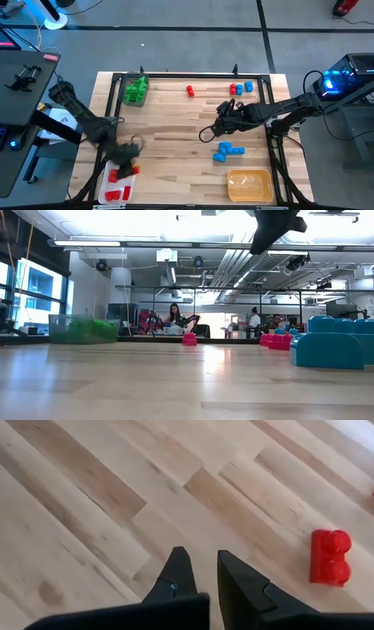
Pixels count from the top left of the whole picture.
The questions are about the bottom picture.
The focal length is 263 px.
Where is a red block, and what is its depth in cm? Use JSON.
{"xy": [330, 557], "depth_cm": 29.0}
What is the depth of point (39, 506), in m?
0.320
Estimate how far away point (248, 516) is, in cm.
32.8
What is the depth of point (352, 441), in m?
0.359
